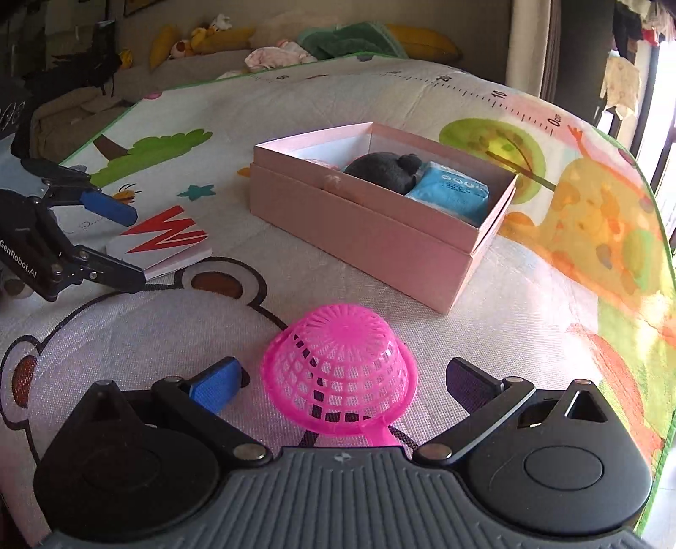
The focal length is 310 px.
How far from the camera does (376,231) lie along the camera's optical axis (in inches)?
8.29

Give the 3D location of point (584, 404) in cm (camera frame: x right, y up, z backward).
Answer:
(7.3, -3.6, -6.9)

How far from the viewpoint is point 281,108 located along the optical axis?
47.4cm

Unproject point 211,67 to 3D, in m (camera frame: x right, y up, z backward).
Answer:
(-0.636, 1.058, -1.162)

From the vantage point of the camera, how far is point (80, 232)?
0.24m

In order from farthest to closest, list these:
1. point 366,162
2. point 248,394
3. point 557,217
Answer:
point 557,217, point 366,162, point 248,394

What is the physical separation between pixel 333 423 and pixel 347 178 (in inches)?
6.43

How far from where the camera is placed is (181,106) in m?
0.54

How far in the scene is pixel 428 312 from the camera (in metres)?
0.21

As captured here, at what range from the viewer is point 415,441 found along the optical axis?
140 millimetres

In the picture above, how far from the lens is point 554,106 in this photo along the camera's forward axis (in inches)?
15.79

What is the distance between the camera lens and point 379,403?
0.11m

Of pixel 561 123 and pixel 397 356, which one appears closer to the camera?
pixel 397 356

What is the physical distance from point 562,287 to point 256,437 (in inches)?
12.91

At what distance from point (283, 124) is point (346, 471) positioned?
52.1cm

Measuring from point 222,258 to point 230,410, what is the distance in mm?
130

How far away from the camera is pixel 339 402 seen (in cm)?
10.5

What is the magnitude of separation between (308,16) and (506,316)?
133.7 cm

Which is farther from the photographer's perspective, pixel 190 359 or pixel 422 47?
pixel 422 47

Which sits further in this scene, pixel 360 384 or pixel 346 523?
pixel 360 384

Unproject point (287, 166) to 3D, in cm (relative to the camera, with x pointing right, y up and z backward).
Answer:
(-4.4, 9.5, -23.6)

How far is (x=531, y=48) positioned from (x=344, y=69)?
475 mm

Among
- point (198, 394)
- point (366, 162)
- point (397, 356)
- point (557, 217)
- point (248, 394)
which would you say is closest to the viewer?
point (198, 394)
